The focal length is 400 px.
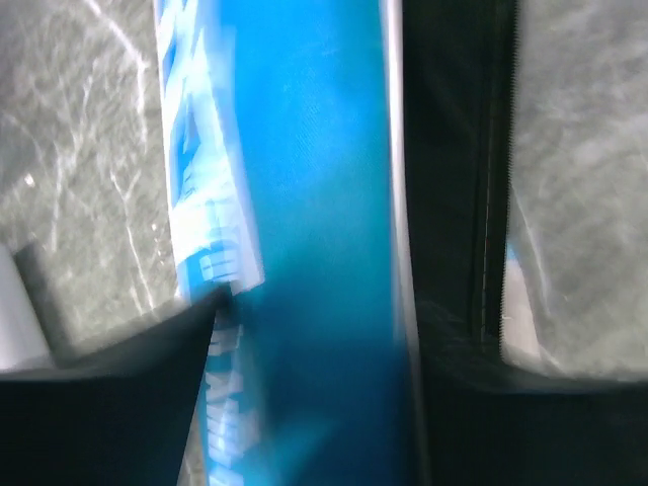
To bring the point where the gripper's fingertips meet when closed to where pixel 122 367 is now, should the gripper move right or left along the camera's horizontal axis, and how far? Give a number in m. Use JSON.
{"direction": "left", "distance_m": 0.035}

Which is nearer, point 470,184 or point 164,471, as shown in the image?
point 164,471

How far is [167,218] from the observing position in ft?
1.03

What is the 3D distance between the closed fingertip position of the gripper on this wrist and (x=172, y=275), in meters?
0.20

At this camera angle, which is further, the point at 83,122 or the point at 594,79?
the point at 83,122

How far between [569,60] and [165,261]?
1.044 ft

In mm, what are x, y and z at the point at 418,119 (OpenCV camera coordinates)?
(66, -86, 271)

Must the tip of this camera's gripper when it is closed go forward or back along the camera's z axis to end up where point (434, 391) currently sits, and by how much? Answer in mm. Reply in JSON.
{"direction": "back", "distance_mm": 45}

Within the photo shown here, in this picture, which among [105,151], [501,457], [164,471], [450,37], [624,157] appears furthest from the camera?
[105,151]

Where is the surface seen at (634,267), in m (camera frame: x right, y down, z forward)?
(0.190, 0.014, 0.239)

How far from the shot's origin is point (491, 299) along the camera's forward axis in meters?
0.26

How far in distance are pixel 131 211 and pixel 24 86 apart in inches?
6.41

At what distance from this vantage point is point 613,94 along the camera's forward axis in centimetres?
24.4

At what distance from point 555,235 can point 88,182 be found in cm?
36.0

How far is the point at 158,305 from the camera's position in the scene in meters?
0.32

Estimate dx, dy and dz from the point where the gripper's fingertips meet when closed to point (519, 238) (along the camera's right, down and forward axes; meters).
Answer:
(0.133, -0.022, 0.105)

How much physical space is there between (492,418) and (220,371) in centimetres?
8.9

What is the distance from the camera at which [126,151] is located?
0.33 meters

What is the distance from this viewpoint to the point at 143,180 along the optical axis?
1.054 ft

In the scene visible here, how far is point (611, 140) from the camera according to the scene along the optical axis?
0.24 m

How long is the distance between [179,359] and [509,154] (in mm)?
237

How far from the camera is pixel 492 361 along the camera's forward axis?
0.08 m

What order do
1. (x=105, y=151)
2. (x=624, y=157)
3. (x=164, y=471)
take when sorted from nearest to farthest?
(x=164, y=471)
(x=624, y=157)
(x=105, y=151)

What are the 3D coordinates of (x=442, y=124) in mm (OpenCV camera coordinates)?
(81, -82, 267)

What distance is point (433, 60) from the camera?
0.27 m

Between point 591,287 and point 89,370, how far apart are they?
27.2 cm

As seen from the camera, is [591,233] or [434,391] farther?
[591,233]
